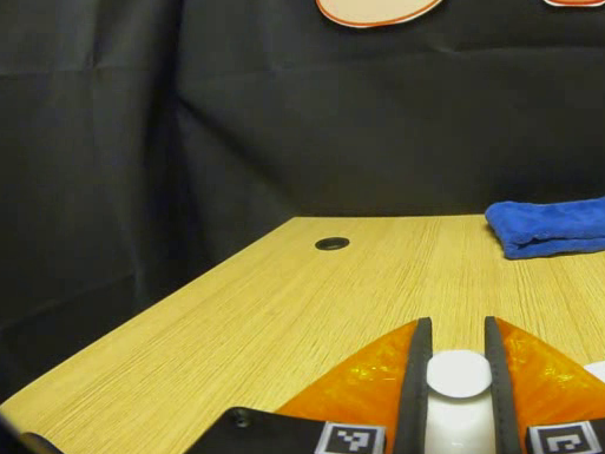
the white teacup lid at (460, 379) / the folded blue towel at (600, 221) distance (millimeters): 476
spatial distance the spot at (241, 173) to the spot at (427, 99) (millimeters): 437
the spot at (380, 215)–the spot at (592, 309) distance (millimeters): 481
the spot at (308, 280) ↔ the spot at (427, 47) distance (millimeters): 462
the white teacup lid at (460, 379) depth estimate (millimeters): 106
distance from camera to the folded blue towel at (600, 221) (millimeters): 408
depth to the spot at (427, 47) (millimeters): 540
